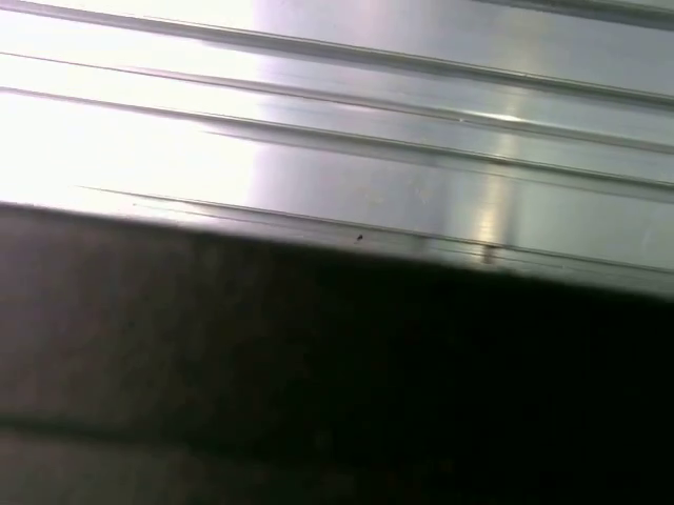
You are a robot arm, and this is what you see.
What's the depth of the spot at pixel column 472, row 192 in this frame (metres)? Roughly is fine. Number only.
0.19
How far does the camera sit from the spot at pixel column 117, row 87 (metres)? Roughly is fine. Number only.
0.18
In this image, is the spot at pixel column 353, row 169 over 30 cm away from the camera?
No
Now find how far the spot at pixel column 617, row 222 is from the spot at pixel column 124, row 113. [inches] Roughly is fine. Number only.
9
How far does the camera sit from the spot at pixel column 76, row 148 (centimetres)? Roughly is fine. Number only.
18
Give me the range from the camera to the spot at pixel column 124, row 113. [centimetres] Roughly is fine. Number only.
18
